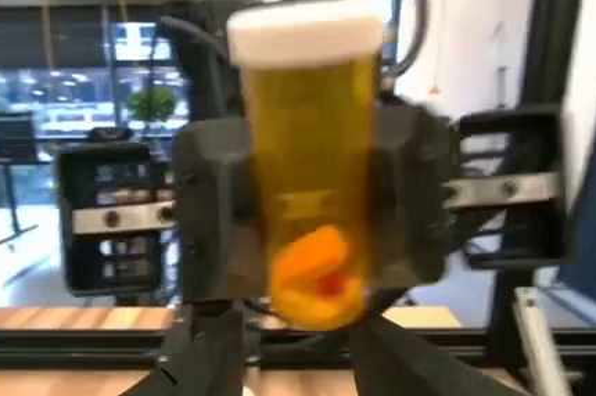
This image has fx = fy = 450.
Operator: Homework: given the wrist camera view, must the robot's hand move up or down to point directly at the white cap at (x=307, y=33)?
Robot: up
